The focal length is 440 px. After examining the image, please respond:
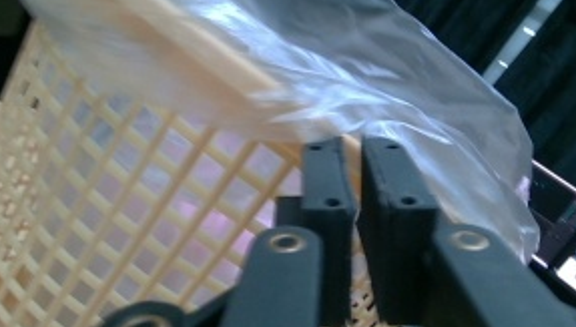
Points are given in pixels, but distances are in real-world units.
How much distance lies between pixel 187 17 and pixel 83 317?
0.12 metres

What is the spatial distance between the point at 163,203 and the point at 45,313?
7.2cm

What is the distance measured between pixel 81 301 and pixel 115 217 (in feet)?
0.14

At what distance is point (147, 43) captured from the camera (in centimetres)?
10.9

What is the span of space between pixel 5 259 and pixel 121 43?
0.11 m

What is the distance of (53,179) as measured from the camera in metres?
0.15

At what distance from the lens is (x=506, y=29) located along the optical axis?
211.6 cm

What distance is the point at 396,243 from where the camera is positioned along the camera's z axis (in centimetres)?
7.8

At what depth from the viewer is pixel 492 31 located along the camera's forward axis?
2145 mm

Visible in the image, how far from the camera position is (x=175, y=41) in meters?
0.11

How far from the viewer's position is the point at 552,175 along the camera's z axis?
5.841 ft

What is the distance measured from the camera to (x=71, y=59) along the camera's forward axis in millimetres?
122

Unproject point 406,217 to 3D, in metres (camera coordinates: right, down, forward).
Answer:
(0.021, 0.009, 0.076)

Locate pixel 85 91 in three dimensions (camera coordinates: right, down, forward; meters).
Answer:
(-0.059, -0.021, 0.129)

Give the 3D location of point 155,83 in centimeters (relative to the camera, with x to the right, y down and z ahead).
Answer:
(-3.5, -2.1, 11.7)

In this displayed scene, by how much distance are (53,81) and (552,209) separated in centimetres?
202.2

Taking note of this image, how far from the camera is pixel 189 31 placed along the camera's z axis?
4.07 inches

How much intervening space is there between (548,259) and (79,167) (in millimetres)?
2000
